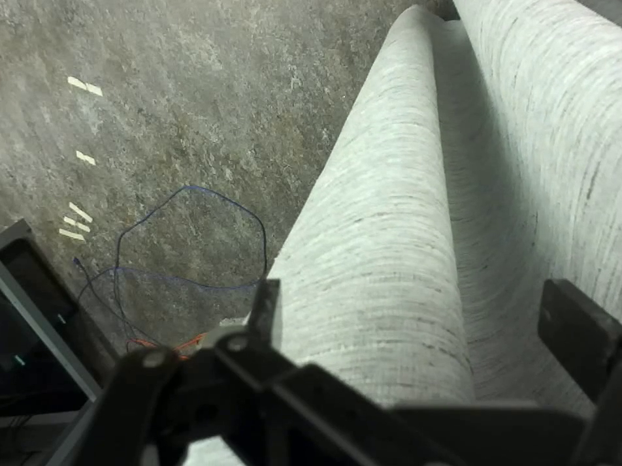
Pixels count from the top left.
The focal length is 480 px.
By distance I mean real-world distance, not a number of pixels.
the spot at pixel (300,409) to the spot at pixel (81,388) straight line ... 2.24 m
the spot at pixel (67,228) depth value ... 1.92 m
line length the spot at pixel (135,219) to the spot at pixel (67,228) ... 0.33 m
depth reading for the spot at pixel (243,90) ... 1.44 m
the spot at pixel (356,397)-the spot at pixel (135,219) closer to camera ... the spot at pixel (356,397)
